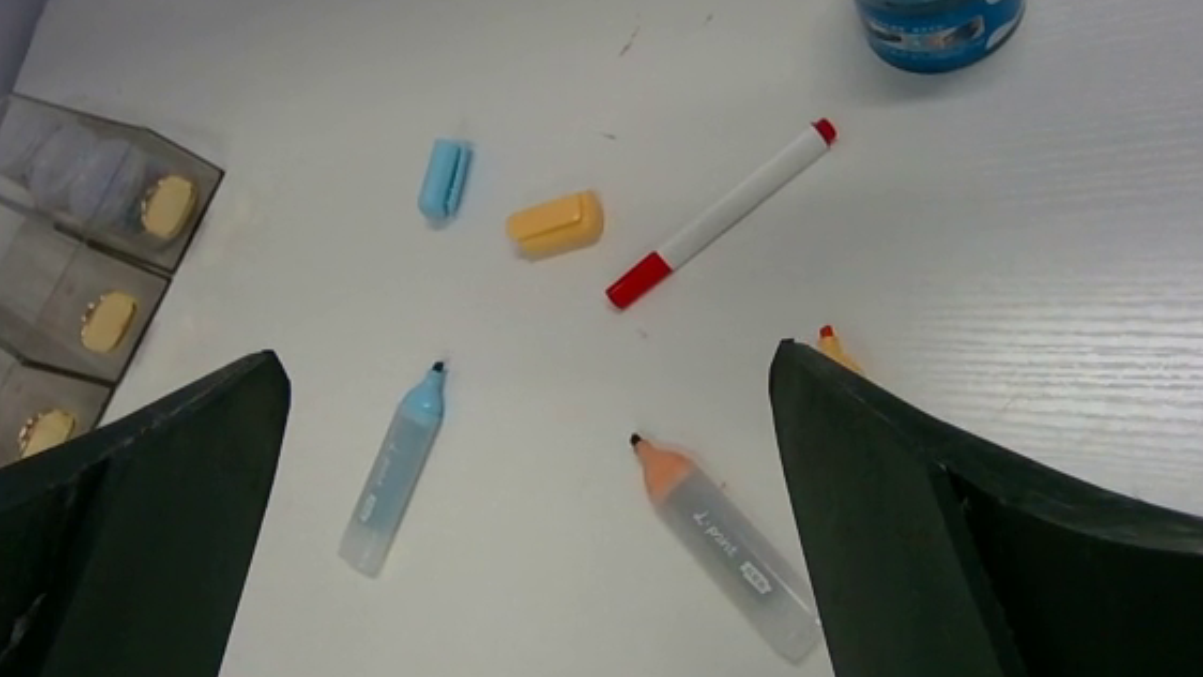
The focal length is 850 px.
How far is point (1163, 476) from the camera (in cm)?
26.8
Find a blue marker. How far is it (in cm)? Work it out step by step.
Pixel: (416, 423)
Edges: (355, 568), (441, 362)
Size in the image = √((441 - 355)² + (568 - 362)²) = 223 px
Actual size ≈ 10.5 cm
Distance from the camera = focal length · actual size / size in the image = 850 · 10.5 / 223 = 40.0 cm
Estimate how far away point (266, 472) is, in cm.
13.8
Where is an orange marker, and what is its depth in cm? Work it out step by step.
Pixel: (745, 566)
Edges: (632, 435), (815, 645)
Size in the image = √((815 - 632)² + (645 - 435)²) = 279 px
Actual size ≈ 10.3 cm
Distance from the camera = focal length · actual size / size in the image = 850 · 10.3 / 279 = 31.4 cm
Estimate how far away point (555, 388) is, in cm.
38.8
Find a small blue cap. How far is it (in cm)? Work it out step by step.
Pixel: (439, 196)
Edges: (433, 221), (456, 141)
Size in the image = √((456 - 433)² + (221 - 141)²) = 83 px
Actual size ≈ 4.5 cm
Distance from the camera = focal length · actual size / size in the image = 850 · 4.5 / 83 = 46.1 cm
